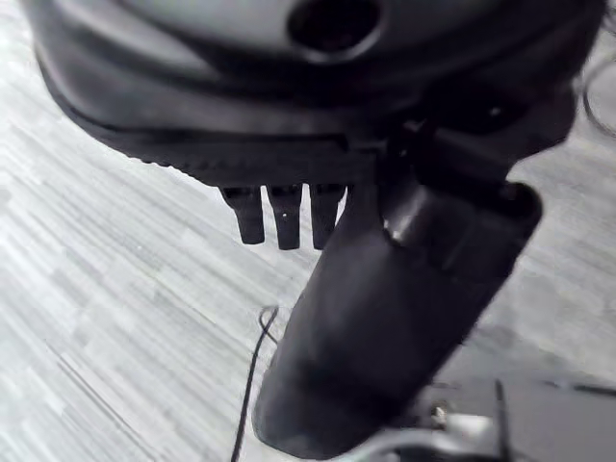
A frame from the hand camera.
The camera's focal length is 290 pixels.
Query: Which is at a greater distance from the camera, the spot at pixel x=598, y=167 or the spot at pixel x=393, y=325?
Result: the spot at pixel x=598, y=167
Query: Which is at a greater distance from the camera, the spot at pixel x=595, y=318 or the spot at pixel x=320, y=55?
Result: the spot at pixel x=595, y=318
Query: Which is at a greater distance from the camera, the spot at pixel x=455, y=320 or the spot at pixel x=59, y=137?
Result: the spot at pixel x=59, y=137
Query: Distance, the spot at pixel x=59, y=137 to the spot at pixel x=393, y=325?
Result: 116.2 centimeters
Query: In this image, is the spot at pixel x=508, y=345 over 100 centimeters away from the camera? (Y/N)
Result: N
